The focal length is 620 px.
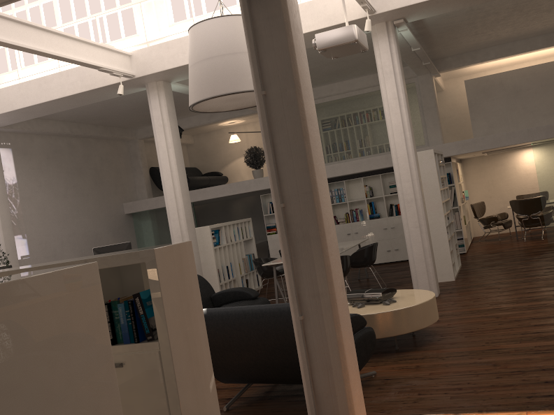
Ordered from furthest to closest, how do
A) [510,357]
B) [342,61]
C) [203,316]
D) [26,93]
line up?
[342,61]
[26,93]
[510,357]
[203,316]

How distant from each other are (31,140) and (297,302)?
43.1ft

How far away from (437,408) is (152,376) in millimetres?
2769

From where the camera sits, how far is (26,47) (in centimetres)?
931

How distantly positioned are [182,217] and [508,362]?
25.1 ft

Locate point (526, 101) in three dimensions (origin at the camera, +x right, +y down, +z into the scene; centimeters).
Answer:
(674, -287, 1671)

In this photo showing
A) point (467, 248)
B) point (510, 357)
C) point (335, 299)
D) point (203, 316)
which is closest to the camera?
point (203, 316)

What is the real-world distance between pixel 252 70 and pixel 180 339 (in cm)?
229

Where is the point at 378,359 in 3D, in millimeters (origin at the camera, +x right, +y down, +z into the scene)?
(1245, 1875, 7624)

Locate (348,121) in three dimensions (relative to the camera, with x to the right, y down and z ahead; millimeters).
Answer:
(2087, -2493, 18037)

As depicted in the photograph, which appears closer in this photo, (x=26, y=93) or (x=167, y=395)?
(x=167, y=395)

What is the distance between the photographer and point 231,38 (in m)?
8.38

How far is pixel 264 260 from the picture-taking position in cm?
1397

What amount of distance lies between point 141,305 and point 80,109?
1253 centimetres

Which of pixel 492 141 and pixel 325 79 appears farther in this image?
pixel 325 79

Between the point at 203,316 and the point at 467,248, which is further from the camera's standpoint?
the point at 467,248

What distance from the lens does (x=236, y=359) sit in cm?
632

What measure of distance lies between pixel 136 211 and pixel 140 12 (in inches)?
304

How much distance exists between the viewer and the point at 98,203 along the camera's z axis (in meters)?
18.5

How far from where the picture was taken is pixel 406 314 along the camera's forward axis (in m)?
7.66

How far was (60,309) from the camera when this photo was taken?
10.9ft

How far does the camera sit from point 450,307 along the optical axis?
10010mm

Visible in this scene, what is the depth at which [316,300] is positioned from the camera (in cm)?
512
